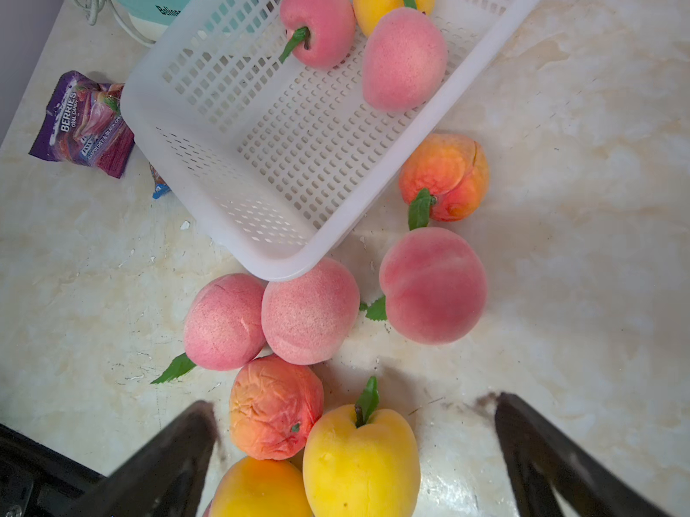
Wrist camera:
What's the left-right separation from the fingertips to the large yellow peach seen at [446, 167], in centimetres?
6.7 centimetres to the right

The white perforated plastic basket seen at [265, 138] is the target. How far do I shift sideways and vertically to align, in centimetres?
11.0 centimetres to the left / 4.4 centimetres up

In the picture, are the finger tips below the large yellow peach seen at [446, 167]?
yes

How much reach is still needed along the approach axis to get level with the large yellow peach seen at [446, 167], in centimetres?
15.9 centimetres

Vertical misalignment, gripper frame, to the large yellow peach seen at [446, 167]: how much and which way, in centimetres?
4.2 centimetres up

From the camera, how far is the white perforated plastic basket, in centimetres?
34.7 centimetres

